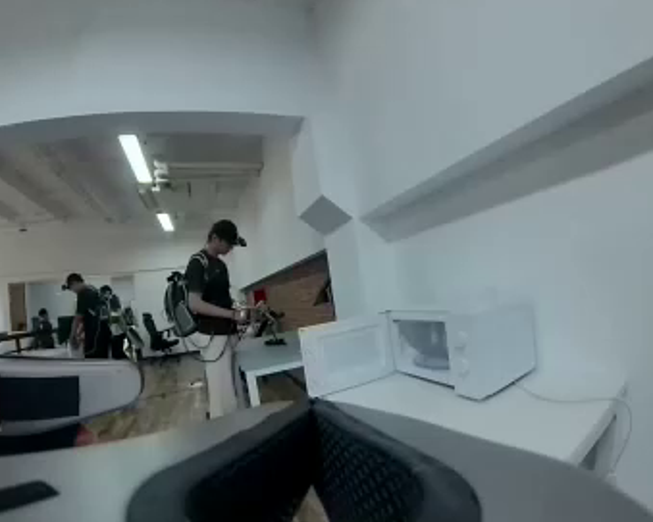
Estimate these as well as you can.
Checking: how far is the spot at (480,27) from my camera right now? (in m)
about 0.695 m
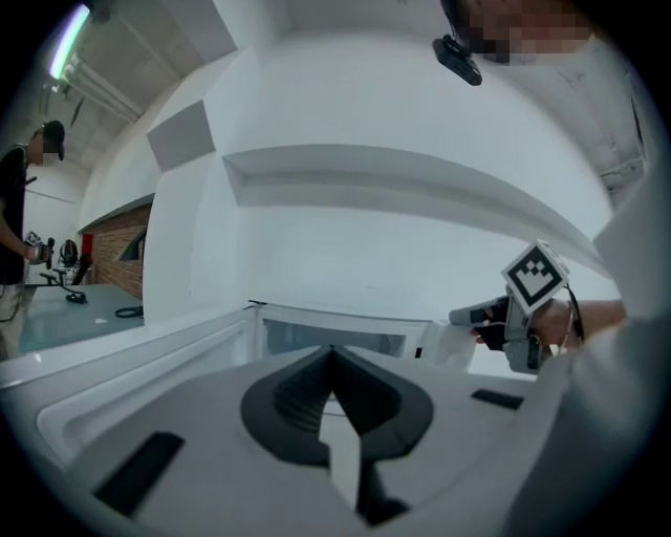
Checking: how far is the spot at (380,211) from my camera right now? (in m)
about 0.569 m
